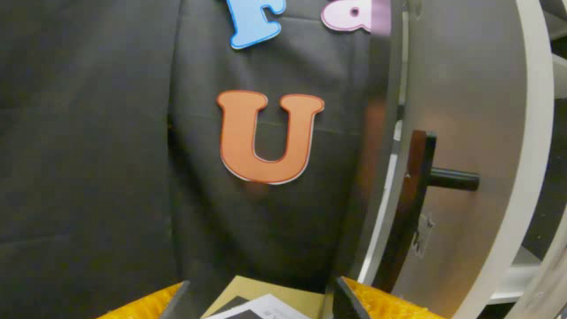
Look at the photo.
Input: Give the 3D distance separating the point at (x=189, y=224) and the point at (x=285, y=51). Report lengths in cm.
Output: ~79 cm
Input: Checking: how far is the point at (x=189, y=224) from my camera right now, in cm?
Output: ~102 cm
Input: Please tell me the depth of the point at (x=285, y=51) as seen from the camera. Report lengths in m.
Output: ~0.88 m
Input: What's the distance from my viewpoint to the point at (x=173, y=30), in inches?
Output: ~34 in
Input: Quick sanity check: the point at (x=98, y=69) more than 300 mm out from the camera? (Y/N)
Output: Y
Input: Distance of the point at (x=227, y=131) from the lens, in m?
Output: ~0.93 m
